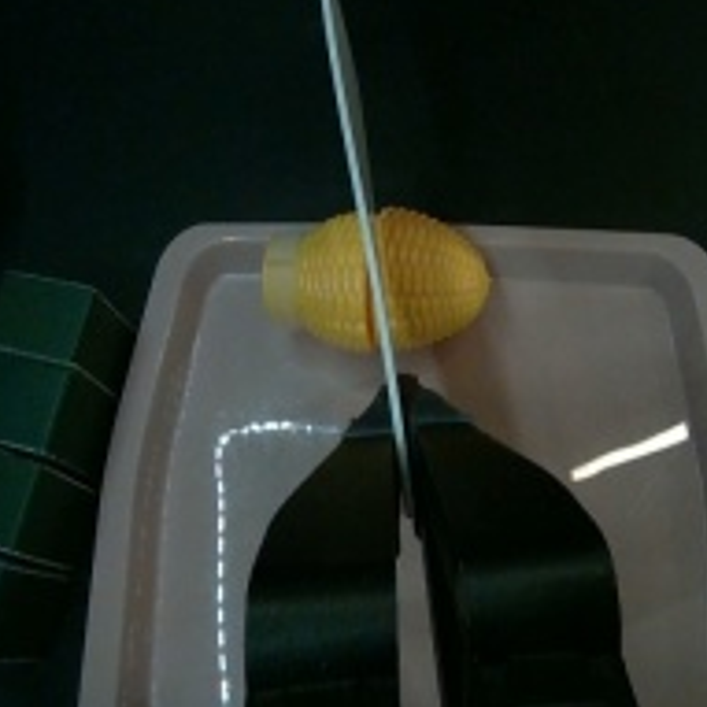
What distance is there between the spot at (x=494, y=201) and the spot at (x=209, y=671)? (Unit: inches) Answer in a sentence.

The estimated distance from the spot at (x=209, y=671) to the spot at (x=494, y=201) is 6.7 in.

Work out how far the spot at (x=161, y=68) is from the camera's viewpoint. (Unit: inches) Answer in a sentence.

In this image, the depth of the spot at (x=161, y=68) is roughly 10.8 in.

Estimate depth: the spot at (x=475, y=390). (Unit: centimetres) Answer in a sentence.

From the viewpoint of this photo, the spot at (x=475, y=390) is 21.5 cm away.

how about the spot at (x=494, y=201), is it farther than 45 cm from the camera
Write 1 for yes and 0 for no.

0

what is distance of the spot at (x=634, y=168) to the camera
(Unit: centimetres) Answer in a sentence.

Along the camera's viewing axis, the spot at (x=634, y=168) is 23.0 cm out.

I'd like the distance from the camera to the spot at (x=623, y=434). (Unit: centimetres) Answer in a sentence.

The range from the camera to the spot at (x=623, y=434) is 20.4 cm.

